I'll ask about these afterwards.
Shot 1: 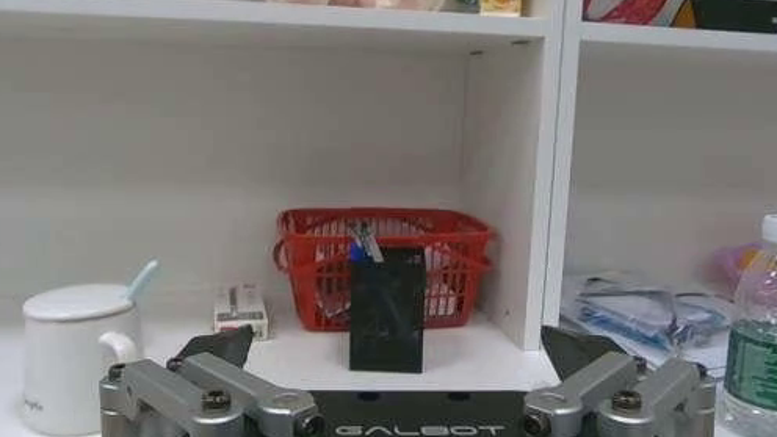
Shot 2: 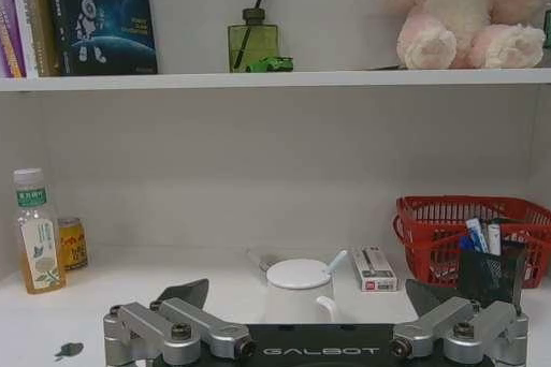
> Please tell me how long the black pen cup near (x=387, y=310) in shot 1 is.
around 12.5 centimetres
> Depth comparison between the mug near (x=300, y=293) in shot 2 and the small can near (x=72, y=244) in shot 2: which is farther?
The small can is the more distant one.
